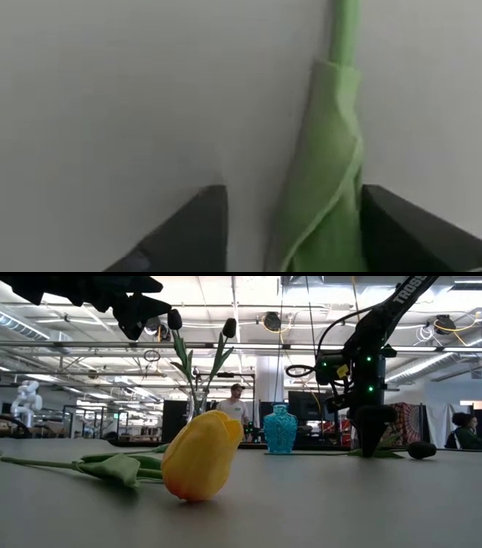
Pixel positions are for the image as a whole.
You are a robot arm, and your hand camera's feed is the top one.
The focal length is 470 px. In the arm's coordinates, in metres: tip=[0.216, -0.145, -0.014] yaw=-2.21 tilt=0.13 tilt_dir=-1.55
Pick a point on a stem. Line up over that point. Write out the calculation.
Stem: pixel (315, 243)
Where the gripper would land: (284, 186)
Error right in the picture ≈ 0.007 m
Error up in the picture ≈ -0.012 m
Picture right, in the arm's axes = (cos(yaw), sin(yaw)) = (cos(-2.21), sin(-2.21)) = (-0.597, -0.803)
Picture up, in the arm's axes = (-sin(yaw), cos(yaw)) = (0.803, -0.597)
Move = error right × picture right + error up × picture up = 0.007 × (-0.597, -0.803) + (-0.012) × (0.803, -0.597) = (-0.014, 0.002) m
Target = tip + move = (0.216, -0.145) + (-0.014, 0.002) = (0.202, -0.143) m
Length of the move = √((-0.014)² + 0.002²) = 0.014 m
Already lined up (within 0.02 m)? 0.014 < 0.02, so yes
